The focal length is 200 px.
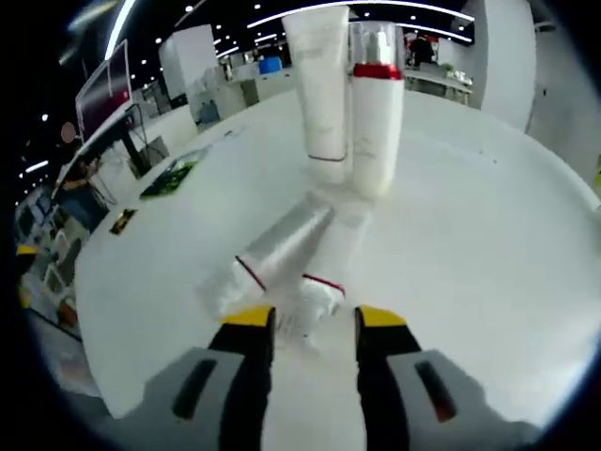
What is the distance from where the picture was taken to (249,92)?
121.30 inches

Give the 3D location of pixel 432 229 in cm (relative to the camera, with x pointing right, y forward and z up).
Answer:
(11.1, 16.1, -0.9)

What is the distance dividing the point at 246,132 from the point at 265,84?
266.0 centimetres

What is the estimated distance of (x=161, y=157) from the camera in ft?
4.92

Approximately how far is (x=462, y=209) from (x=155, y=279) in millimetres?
339

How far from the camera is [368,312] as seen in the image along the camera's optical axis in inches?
3.89

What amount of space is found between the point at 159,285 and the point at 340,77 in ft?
0.83

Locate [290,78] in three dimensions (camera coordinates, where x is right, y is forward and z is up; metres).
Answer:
(-0.303, 2.084, 1.855)

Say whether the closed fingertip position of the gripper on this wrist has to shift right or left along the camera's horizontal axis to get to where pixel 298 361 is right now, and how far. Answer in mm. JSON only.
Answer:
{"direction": "left", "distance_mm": 21}

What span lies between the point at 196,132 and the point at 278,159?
1.97m

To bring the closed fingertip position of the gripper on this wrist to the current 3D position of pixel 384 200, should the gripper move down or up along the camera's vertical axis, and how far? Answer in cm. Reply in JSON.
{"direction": "up", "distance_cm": 7.5}

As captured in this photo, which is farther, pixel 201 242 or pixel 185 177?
pixel 185 177

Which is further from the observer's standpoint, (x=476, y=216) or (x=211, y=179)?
(x=211, y=179)

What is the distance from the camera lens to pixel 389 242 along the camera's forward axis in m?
0.16

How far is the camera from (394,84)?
10.6 cm

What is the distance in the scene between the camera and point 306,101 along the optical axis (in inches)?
5.92

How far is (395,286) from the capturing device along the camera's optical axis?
0.13 meters

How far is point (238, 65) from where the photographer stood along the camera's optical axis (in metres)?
3.65

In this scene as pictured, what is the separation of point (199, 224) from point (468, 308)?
27.3cm

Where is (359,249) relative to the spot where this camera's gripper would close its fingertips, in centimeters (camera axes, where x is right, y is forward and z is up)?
(2.6, 3.0, 3.1)

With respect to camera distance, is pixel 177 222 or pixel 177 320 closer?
pixel 177 320

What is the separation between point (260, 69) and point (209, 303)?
3.21 m

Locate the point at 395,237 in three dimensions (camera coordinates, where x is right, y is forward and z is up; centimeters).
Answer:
(7.2, 16.1, -1.5)

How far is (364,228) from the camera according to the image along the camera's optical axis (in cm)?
17.1

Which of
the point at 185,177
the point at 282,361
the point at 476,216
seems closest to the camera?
the point at 282,361

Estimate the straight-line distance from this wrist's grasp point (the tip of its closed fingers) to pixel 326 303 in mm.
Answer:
22

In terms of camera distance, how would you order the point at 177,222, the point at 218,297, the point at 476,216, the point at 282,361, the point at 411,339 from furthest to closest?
1. the point at 177,222
2. the point at 476,216
3. the point at 218,297
4. the point at 282,361
5. the point at 411,339
